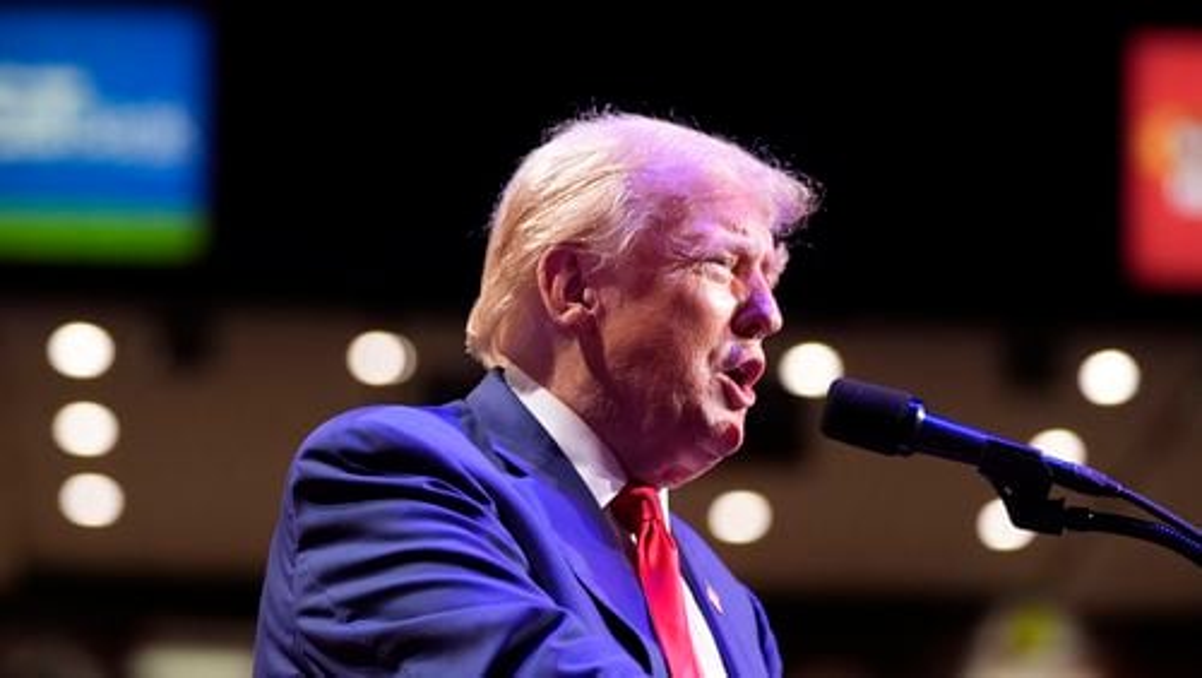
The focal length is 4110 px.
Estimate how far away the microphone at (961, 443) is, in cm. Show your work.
Edges: (825, 408), (1120, 483)
Physical span across the line of sight: about 30.4 cm
Span in the image = sqrt((1120 - 825)^2 + (483 - 408)^2) = 304 px
Distance = focal length * physical span / span in the image = 4110 * 30.4 / 304 = 411.0 cm
